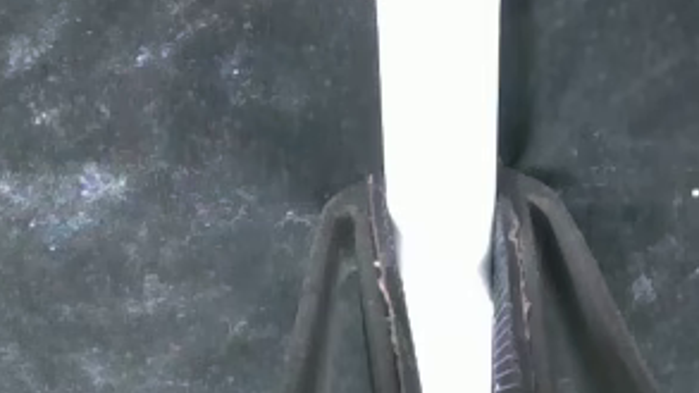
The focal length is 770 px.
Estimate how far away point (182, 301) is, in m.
0.126
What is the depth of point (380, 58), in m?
0.104
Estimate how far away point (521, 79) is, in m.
0.109
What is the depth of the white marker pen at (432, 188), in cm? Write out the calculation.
True span ≈ 1.4 cm
Opposite edges: (387, 188), (495, 188)
Span in the image = 495 - 387 = 108 px
Distance from the camera = focal length * true span / span in the image = 770 * 1.4 / 108 = 10.0 cm
